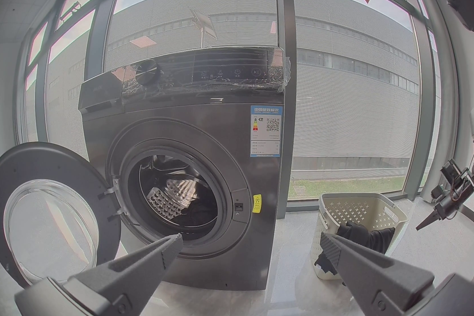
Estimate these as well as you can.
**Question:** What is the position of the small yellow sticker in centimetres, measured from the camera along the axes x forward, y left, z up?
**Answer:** 36.5, -2.4, -11.8

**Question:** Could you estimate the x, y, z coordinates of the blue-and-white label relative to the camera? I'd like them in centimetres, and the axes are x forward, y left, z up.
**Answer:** 30.0, -3.9, 8.9

